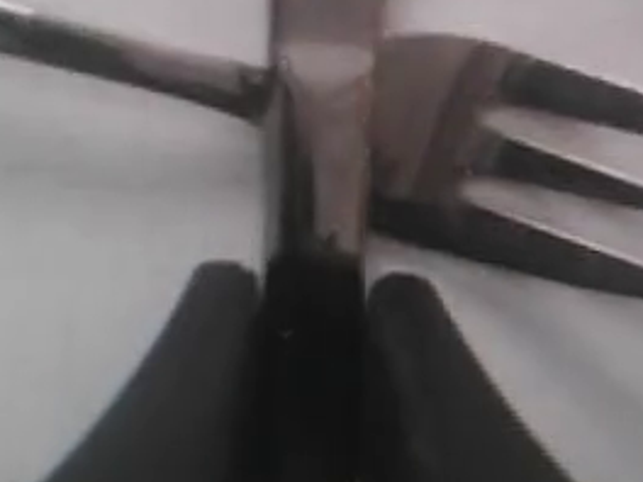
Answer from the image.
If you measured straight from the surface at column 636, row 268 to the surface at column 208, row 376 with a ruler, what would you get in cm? About 5.6 centimetres.
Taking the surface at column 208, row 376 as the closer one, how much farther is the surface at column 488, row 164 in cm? About 2.3 centimetres.
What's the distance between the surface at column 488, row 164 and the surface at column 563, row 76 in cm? About 1.3 centimetres.
